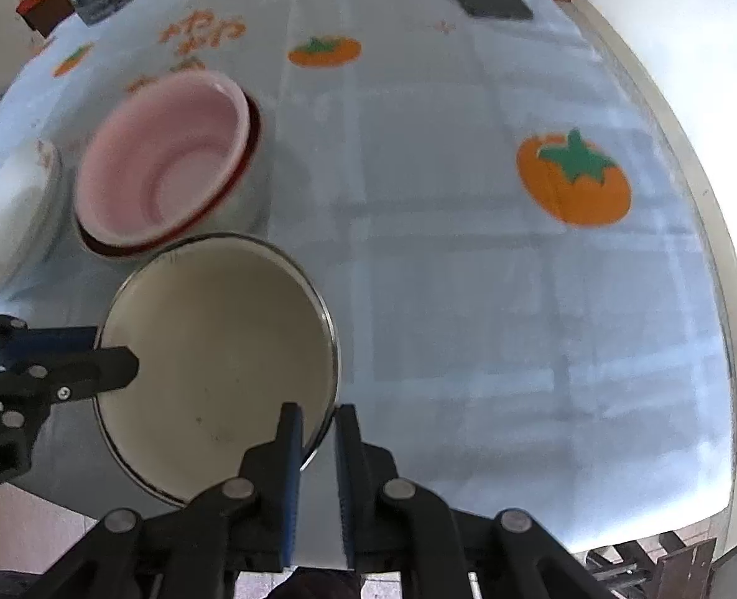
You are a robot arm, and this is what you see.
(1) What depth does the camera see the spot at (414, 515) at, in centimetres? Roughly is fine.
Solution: 7
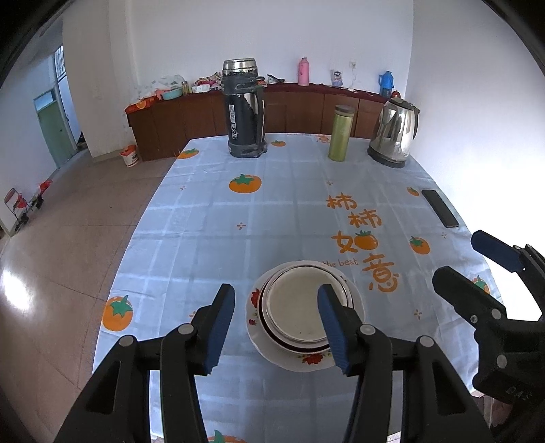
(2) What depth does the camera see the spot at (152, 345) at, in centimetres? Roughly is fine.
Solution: 7
